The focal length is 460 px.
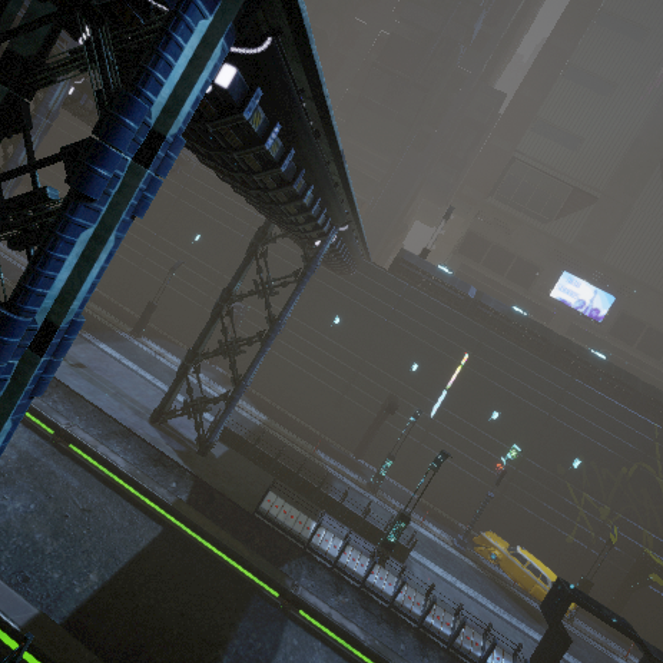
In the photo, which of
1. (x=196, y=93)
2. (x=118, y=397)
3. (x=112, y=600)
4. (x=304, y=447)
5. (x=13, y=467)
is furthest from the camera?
(x=304, y=447)

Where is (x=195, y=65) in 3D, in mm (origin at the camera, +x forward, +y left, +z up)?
(5915, 1846, 3615)

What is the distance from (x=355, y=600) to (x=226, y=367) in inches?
765

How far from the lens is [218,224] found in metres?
33.0

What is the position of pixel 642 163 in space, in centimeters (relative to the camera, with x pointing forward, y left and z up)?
(4353, -2941, 1603)

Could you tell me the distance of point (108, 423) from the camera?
60.7 ft

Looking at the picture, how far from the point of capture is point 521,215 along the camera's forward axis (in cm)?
4493

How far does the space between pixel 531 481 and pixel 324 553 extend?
18.4m

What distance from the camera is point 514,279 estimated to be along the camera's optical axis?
4527 cm

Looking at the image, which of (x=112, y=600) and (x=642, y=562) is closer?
(x=112, y=600)

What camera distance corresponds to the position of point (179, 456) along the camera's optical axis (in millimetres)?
18785

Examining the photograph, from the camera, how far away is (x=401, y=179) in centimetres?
4605

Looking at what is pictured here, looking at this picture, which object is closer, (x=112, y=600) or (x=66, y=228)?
(x=66, y=228)

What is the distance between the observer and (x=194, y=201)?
33.2m

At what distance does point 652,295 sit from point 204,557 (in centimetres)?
4536

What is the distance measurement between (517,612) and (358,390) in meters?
14.6

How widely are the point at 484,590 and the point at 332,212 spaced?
19.9m

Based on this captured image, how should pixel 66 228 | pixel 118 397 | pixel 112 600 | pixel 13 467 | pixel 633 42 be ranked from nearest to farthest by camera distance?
pixel 66 228, pixel 112 600, pixel 13 467, pixel 118 397, pixel 633 42

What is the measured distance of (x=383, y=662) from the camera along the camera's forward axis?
15418mm

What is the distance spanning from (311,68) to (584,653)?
28.4m

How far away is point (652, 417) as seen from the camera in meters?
30.3

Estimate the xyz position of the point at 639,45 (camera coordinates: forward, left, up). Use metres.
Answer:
(43.28, -29.51, 27.61)

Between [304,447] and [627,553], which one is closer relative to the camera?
[304,447]
